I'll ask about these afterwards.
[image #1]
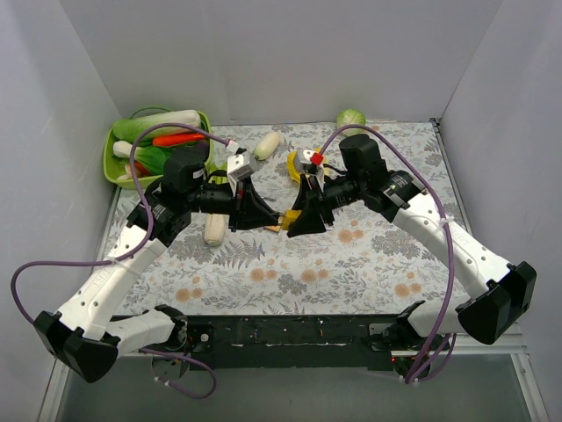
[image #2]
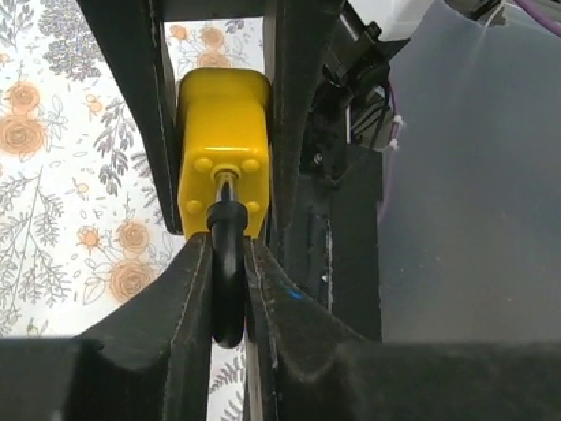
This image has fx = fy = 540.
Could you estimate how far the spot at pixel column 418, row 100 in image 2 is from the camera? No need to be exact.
roughly 68 cm
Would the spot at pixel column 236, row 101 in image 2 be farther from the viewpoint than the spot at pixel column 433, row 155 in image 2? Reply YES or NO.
NO
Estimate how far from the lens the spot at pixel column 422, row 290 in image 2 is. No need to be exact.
roughly 57 cm
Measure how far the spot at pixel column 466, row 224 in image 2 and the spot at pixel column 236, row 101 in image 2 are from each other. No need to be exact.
roughly 52 cm
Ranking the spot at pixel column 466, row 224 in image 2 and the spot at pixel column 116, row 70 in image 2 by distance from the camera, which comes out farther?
the spot at pixel column 466, row 224 in image 2
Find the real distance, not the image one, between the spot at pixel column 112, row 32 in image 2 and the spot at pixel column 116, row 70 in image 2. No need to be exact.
roughly 1 cm
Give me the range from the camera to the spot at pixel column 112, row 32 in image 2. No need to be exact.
roughly 13 cm
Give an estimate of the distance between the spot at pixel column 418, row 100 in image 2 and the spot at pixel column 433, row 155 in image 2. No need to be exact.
roughly 8 cm
